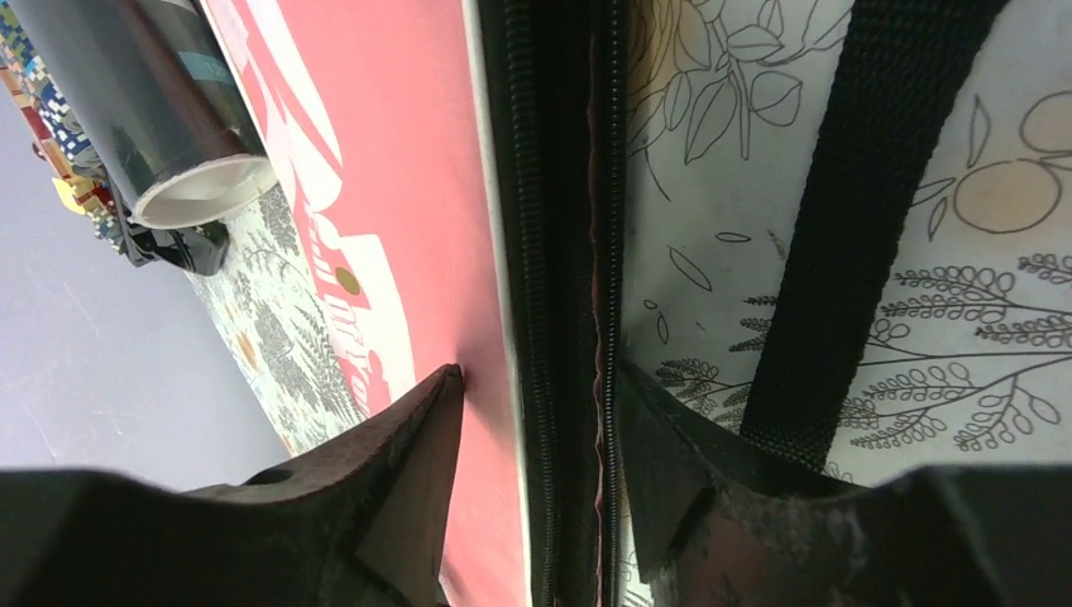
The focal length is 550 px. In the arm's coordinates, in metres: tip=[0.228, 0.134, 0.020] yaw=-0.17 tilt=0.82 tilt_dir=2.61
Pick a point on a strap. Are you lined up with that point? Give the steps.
Strap: at (913, 41)
Spot straight below the gripper: (538, 376)
Offset right in the image ≈ 0.058 m
Offset up in the image ≈ 0.087 m
Image right, in the arm's axes = (cos(yaw), sin(yaw)) = (cos(-0.17), sin(-0.17)) = (0.986, -0.169)
Image up, in the arm's axes = (-sin(yaw), cos(yaw)) = (0.169, 0.986)
Move = offset right × image right + offset up × image up = 0.058 × (0.986, -0.169) + 0.087 × (0.169, 0.986) = (0.072, 0.076) m
Goal = tip + move = (0.228, 0.134) + (0.072, 0.076) = (0.300, 0.210) m
Distance to move = √(0.072² + 0.076²) = 0.105 m
Lined up (within 0.02 m)? 0.105 ≥ 0.02, so no
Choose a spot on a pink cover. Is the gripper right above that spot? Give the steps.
Pink cover: at (373, 165)
Spot straight below the gripper: (538, 376)
Offset right in the image ≈ -0.063 m
Offset up in the image ≈ 0.045 m
Image right, in the arm's axes = (cos(yaw), sin(yaw)) = (cos(-0.17), sin(-0.17)) = (0.986, -0.169)
Image up, in the arm's axes = (-sin(yaw), cos(yaw)) = (0.169, 0.986)
Move = offset right × image right + offset up × image up = -0.063 × (0.986, -0.169) + 0.045 × (0.169, 0.986) = (-0.055, 0.055) m
Goal = tip + move = (0.228, 0.134) + (-0.055, 0.055) = (0.173, 0.189) m
Distance to move = √((-0.055)² + 0.055²) = 0.078 m
Lined up (within 0.02 m)? 0.078 ≥ 0.02, so no
